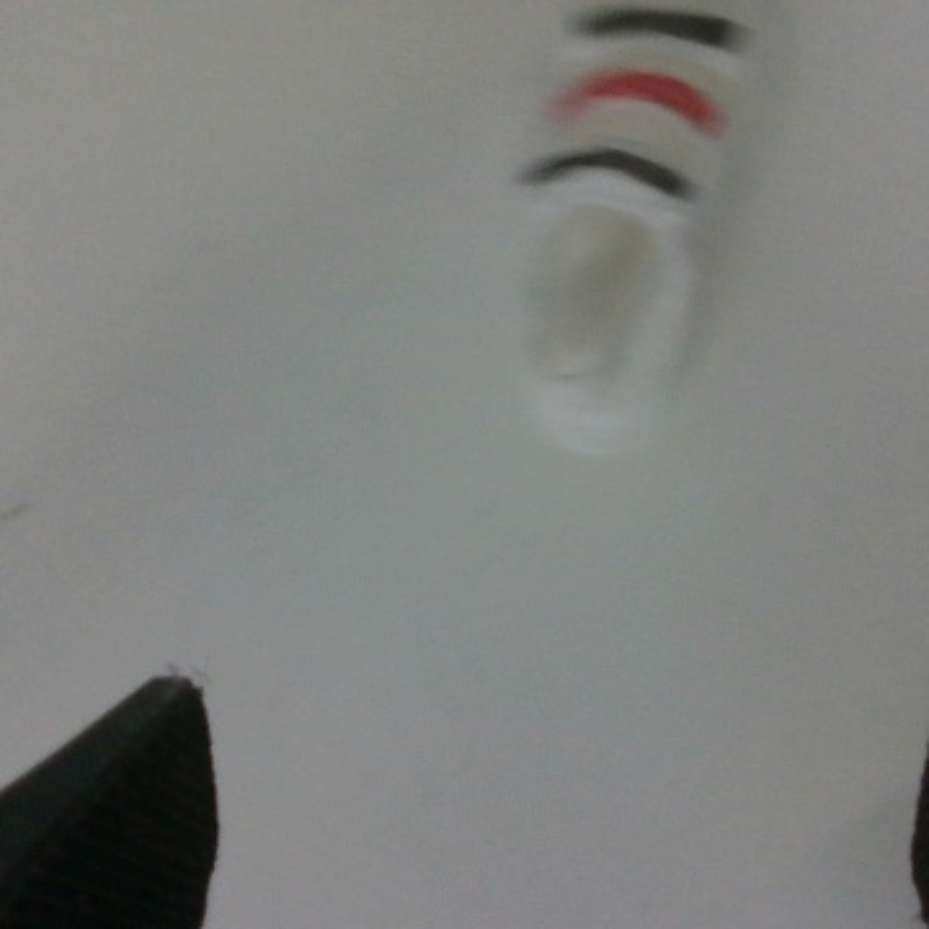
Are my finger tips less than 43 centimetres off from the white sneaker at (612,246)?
Yes.

